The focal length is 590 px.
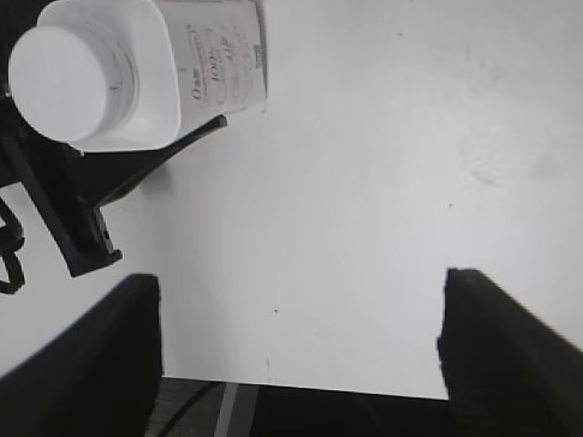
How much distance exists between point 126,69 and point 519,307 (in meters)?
0.153

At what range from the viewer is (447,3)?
0.261 m

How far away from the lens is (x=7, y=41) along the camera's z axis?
25.1cm

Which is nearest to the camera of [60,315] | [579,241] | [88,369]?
[88,369]

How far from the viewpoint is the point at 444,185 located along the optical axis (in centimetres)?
29.4

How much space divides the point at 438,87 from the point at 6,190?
0.278 metres

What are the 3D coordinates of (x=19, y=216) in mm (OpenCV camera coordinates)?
(-176, -1, 391)

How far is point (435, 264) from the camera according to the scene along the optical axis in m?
0.312

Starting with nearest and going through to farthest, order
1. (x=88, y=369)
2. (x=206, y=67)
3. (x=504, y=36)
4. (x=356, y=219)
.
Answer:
1. (x=88, y=369)
2. (x=206, y=67)
3. (x=504, y=36)
4. (x=356, y=219)

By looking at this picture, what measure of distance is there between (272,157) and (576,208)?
154mm

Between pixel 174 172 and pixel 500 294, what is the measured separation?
261 mm

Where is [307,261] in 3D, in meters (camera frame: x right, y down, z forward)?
(0.009, 0.024, 0.335)

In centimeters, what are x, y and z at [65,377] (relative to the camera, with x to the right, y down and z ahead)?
(-3.1, 2.2, 8.3)

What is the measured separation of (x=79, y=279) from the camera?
394 millimetres

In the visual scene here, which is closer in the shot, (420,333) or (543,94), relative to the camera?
(543,94)

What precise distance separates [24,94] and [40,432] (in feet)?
0.512

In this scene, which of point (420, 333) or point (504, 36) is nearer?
point (504, 36)

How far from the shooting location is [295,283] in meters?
0.344

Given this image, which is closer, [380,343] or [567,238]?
[567,238]

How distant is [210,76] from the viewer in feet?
0.779

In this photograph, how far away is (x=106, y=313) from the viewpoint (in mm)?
100

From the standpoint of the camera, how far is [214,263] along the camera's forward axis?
14.02 inches

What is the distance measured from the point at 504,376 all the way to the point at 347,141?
22.0cm
